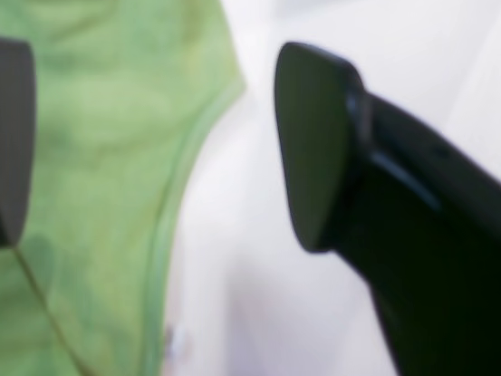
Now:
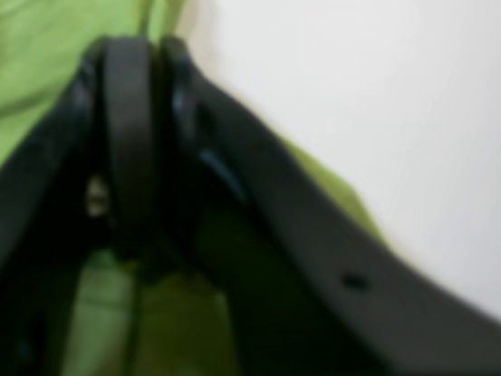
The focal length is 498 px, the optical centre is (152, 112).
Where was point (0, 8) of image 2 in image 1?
out of view
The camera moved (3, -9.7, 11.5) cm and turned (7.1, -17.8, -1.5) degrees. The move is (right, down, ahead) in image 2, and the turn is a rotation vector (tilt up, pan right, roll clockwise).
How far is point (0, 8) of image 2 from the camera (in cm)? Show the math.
In image 1: out of view, so can't triangulate
Estimated depth: about 12.0 cm
